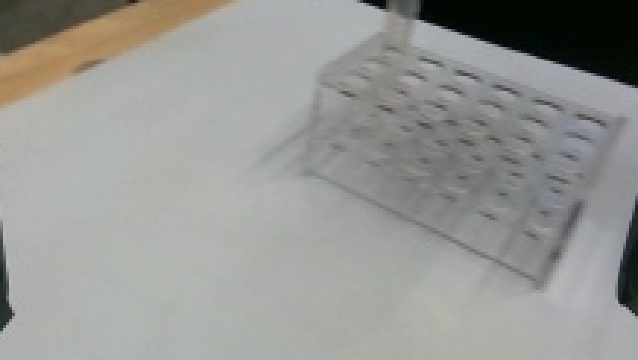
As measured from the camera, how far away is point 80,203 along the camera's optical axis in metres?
0.356

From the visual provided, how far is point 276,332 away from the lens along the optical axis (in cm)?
30.6

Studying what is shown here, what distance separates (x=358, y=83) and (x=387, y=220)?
83 mm

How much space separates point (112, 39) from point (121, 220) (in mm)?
272

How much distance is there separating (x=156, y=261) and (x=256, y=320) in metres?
0.063

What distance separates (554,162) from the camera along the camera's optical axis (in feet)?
1.083

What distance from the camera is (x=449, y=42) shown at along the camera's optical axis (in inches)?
23.20

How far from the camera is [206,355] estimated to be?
0.289 m

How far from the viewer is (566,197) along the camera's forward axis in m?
0.322

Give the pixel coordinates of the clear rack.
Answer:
(463, 147)

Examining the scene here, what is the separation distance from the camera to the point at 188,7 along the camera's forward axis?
0.635 meters

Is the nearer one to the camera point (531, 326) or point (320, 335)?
point (320, 335)

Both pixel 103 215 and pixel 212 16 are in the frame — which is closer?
pixel 103 215

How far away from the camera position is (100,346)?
284 millimetres

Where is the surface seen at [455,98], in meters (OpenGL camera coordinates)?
(0.076, 0.047, -0.370)

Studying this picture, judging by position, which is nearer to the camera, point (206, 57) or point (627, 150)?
point (627, 150)

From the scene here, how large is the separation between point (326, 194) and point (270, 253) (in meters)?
0.063

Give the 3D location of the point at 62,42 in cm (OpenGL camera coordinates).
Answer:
(-23.1, 12.4, -54.9)
